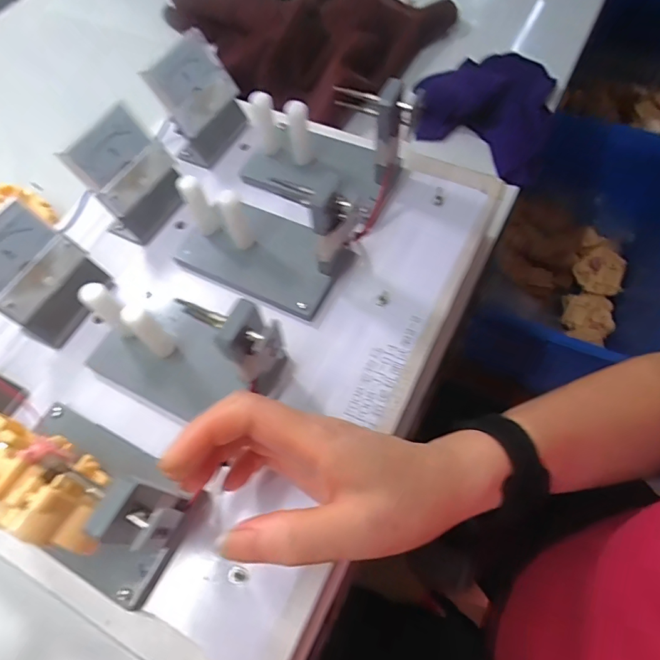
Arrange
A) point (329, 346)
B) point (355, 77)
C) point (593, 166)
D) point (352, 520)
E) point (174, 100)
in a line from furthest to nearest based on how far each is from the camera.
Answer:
1. point (593, 166)
2. point (355, 77)
3. point (174, 100)
4. point (329, 346)
5. point (352, 520)

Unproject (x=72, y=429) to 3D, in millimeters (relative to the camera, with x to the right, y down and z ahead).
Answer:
(-164, 63, 286)

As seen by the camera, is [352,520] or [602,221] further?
[602,221]

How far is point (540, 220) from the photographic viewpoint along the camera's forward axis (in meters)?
1.014

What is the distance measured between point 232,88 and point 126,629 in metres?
0.400

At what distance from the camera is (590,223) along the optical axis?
1028 mm

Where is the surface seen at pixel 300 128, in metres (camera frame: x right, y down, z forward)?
(-0.023, -0.161, 0.358)

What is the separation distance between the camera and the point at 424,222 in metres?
0.354

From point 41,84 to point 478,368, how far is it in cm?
82.6

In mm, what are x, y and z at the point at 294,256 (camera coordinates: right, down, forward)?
(-27, -55, 338)

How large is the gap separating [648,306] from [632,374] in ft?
2.636

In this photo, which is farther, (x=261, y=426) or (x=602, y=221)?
(x=602, y=221)

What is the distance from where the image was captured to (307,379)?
29.9 centimetres

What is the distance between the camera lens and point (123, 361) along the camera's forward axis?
0.302 meters

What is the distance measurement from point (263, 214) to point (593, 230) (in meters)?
0.954

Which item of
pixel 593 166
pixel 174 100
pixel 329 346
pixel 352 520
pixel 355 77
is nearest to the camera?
pixel 352 520

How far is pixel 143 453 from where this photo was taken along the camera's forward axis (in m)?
0.280

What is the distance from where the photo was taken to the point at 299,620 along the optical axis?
0.238m

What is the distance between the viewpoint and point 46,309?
311 millimetres

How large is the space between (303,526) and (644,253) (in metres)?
1.122

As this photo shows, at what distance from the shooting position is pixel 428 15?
0.603 meters

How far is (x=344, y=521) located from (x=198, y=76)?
0.359 m
